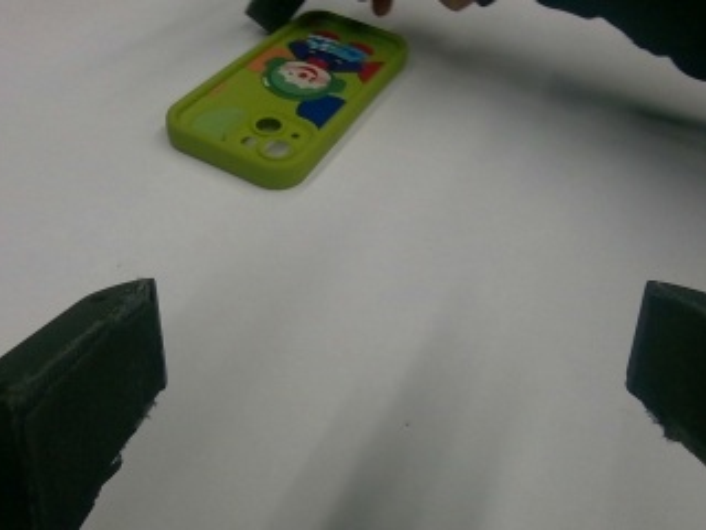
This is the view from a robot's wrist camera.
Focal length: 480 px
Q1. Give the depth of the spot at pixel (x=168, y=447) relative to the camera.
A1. 14.8 centimeters.

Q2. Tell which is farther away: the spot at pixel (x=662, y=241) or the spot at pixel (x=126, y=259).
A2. The spot at pixel (x=662, y=241).

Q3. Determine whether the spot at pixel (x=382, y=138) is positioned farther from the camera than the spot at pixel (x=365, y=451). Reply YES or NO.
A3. YES.

